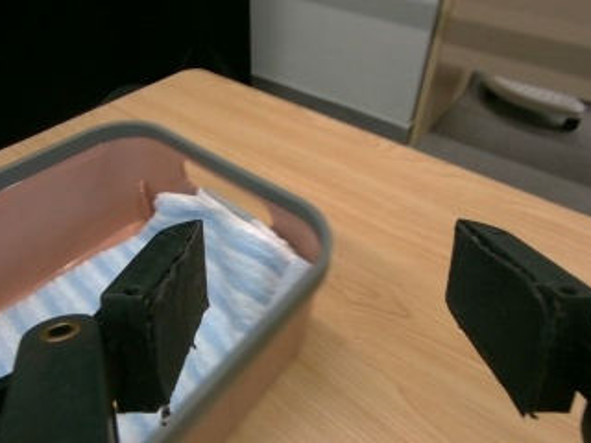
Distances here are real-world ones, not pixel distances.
How far are the spot at (268, 253) and the spot at (455, 335) from each other? -> roughly 5.4 inches
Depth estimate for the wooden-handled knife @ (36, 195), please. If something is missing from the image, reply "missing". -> missing
What depth would a depth sensor at the camera report for the spot at (388, 91)? -> roughly 54.2 inches
